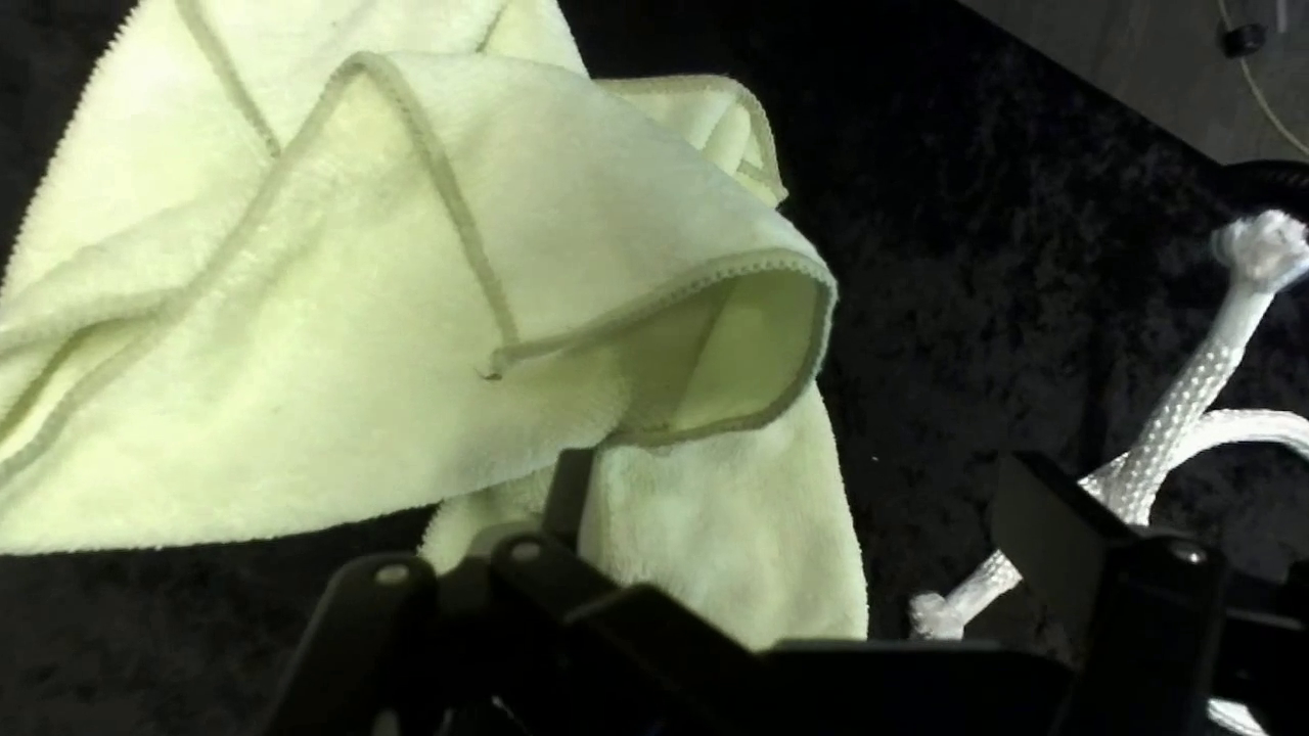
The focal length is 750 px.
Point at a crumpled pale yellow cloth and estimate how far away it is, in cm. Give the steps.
Pixel: (337, 409)
Endpoints: (16, 243), (827, 346)
Span in the image = √((827 - 16)² + (346 - 243)²) = 818 px
Real span ≈ 20.1 cm
Depth = focal length · real span / span in the image = 750 · 20.1 / 818 = 18.4 cm
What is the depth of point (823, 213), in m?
0.272
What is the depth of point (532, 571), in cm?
11.0
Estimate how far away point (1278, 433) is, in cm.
32.6
